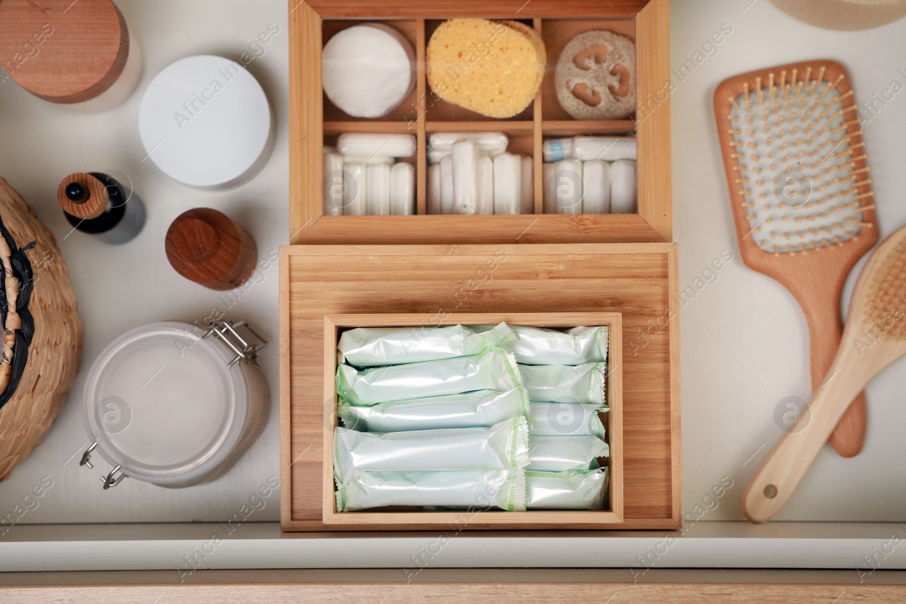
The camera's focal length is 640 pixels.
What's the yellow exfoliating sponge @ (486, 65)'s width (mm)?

The true width of the yellow exfoliating sponge @ (486, 65) is 73 mm.

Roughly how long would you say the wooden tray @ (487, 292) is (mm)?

The object referred to as the wooden tray @ (487, 292) is roughly 245 mm long.

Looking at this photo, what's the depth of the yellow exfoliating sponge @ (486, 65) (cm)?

From the lens, the yellow exfoliating sponge @ (486, 65) is about 39.8 cm away.

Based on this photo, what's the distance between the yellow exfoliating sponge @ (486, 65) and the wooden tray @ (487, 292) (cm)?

Straight-line distance, the yellow exfoliating sponge @ (486, 65) to the wooden tray @ (487, 292): 14.1 cm.

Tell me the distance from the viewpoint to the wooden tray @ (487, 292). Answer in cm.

The estimated depth of the wooden tray @ (487, 292) from the camera is 39.6 cm.

